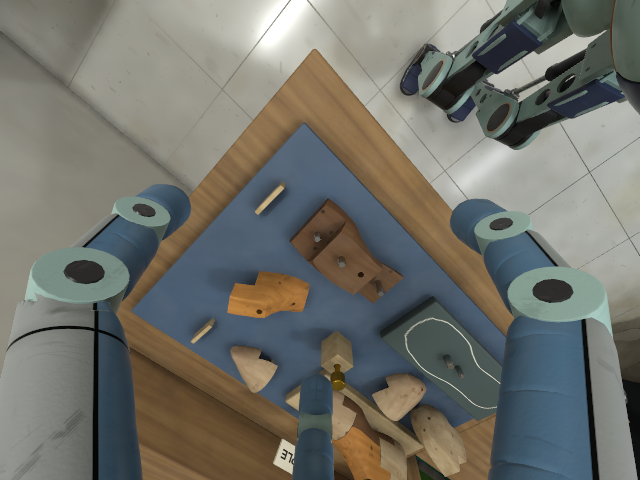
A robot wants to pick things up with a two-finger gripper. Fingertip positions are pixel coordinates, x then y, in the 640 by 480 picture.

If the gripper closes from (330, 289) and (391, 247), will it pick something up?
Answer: Yes

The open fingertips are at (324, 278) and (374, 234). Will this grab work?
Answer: Yes

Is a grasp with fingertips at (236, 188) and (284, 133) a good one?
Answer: No

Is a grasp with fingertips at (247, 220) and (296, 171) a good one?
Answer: Yes

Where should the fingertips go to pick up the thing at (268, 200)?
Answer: [[260, 187], [281, 206]]

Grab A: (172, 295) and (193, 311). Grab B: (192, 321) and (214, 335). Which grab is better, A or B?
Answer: B

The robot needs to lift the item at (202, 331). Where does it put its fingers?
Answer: [[194, 322], [212, 334]]

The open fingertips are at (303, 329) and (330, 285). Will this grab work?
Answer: No

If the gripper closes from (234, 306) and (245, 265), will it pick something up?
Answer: Yes

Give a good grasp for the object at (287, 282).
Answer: [[262, 258], [276, 318]]

